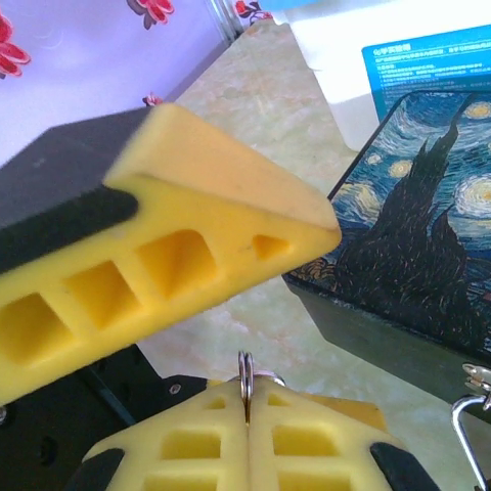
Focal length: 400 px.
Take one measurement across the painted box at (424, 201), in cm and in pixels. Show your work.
True size ≈ 20.1 cm
Edges: (424, 92), (424, 389)
Apparent size = 389 - 92 = 297 px
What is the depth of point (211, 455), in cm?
7.2
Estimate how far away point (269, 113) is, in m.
0.522
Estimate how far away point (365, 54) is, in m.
0.301
